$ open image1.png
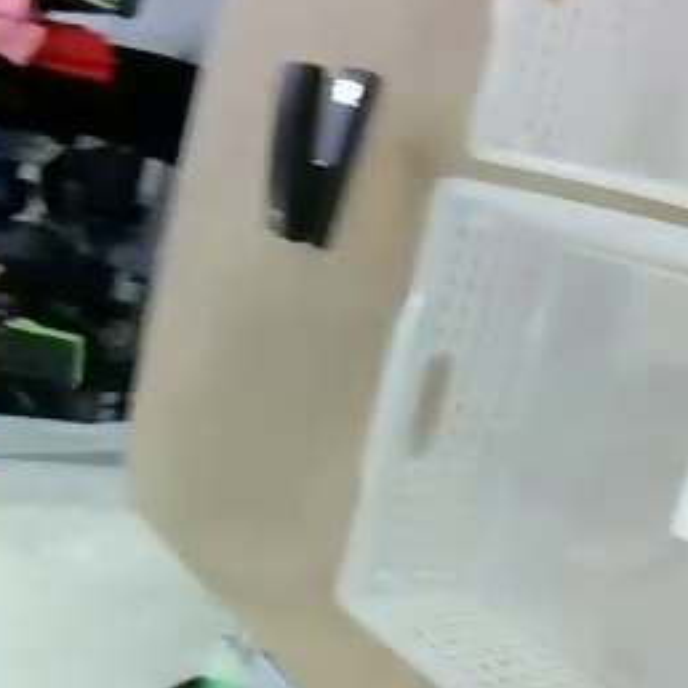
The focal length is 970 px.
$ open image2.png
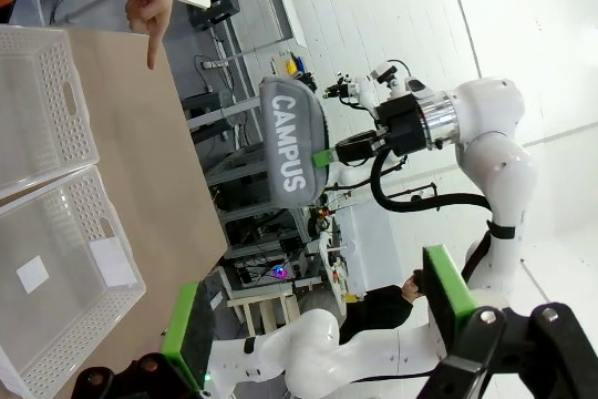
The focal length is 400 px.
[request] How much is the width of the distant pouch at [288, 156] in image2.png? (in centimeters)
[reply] Probably around 10.2 centimetres.
